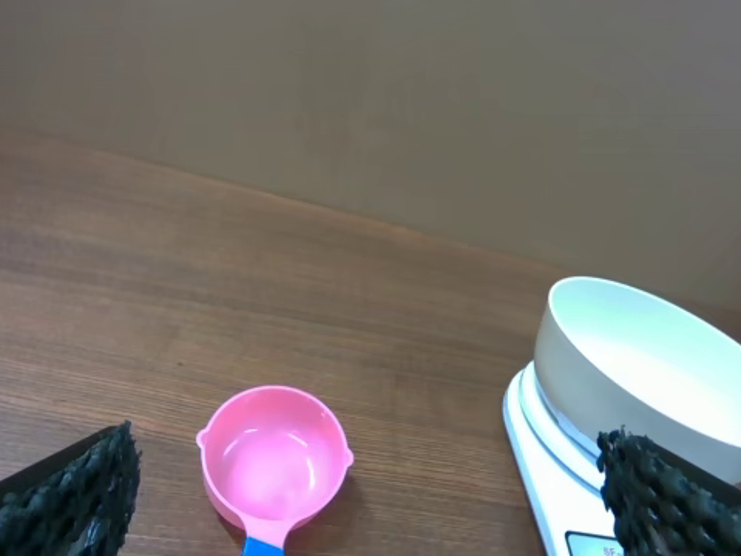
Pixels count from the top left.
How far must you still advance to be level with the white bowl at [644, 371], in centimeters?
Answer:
25.1
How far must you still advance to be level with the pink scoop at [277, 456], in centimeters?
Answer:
13.6
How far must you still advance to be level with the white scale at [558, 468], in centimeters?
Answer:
16.0
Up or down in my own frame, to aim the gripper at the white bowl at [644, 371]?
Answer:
down
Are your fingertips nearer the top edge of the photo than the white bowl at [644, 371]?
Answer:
no
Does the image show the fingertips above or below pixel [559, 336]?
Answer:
below
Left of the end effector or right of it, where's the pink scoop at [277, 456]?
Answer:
left
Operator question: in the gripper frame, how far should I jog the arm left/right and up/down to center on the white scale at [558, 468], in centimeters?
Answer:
11.1 right, 17.4 down
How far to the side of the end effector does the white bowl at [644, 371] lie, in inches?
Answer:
8.2 right
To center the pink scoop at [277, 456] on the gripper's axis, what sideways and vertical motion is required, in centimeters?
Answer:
5.8 left, 13.9 down
